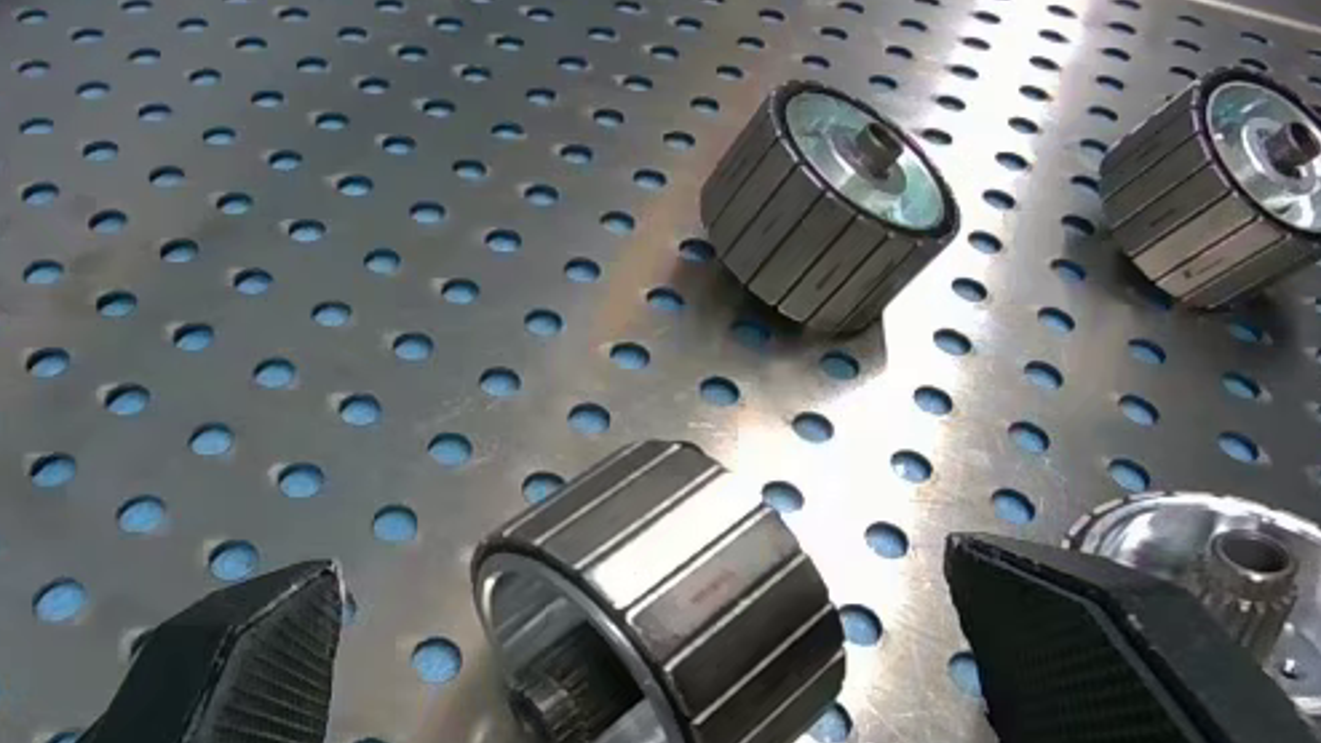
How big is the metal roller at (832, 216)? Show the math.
Real size ≈ 3.4 cm
Edges: (744, 130), (903, 284)
Size in pixels = √((903 - 744)² + (284 - 130)²) = 221 px
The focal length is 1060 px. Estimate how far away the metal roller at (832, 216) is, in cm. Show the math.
Distance = focal length · real size / size in pixels = 1060 · 3.4 / 221 = 16.3 cm
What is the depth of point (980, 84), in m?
0.236
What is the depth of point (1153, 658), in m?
0.073
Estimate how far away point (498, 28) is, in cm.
22.8
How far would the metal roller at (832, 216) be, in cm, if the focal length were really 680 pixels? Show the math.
Distance = focal length · real size / size in pixels = 680 · 3.4 / 221 = 10.5 cm
